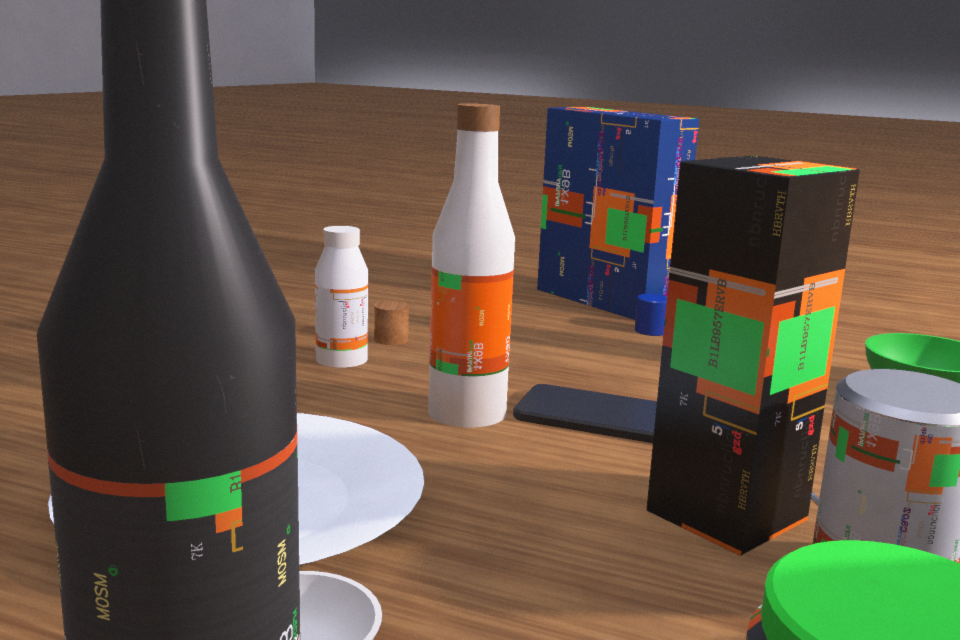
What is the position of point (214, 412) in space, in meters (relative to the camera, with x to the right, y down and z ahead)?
(-0.075, 0.026, 0.272)

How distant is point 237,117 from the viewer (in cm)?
319.4

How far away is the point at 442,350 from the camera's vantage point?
699 mm

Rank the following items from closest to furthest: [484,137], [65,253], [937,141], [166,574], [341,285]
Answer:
[166,574], [484,137], [341,285], [65,253], [937,141]

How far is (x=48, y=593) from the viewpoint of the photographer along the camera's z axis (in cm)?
48.0

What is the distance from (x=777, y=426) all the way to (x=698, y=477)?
0.055 m

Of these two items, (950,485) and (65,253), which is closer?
(950,485)

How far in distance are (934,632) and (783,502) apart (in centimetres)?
29.1

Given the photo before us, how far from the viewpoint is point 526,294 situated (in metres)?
1.091

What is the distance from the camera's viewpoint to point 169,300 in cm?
26.5

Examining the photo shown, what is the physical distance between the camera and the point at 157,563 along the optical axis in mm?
278

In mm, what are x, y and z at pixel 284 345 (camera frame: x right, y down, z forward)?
(-59, 8, 290)

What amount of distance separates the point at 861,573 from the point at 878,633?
0.033 meters

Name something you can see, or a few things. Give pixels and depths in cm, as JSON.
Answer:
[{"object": "bottle", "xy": [472, 282], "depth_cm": 67.8}]

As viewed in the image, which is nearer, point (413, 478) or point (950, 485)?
point (950, 485)

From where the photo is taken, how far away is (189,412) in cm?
26.8

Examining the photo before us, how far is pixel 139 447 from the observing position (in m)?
0.268

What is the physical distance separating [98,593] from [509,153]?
2259 mm
